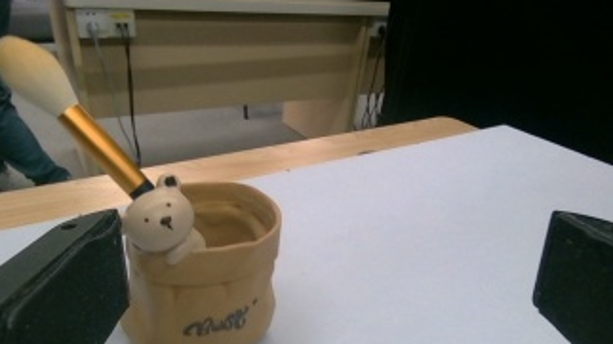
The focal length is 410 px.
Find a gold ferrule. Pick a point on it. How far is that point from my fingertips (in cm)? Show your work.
Where the fingertips would meet: at (324, 226), depth ≈ 11.2 cm
Gold ferrule: at (96, 139), depth ≈ 19.8 cm
Forward = object depth − fingertip depth = 19.8 − 11.2 = 8.6 cm
Right of the fingertips ≈ -10.2 cm
Down from the fingertips ≈ -4.0 cm
Distance = √(forward² + right² + down²) = √(8.6² + (-10.2)² + (-4.0)²) = 13.9 cm
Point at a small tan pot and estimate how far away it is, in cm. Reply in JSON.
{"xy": [198, 314], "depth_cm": 19.7}
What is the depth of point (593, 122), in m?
0.858
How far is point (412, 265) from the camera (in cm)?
31.5
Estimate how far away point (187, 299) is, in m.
0.191
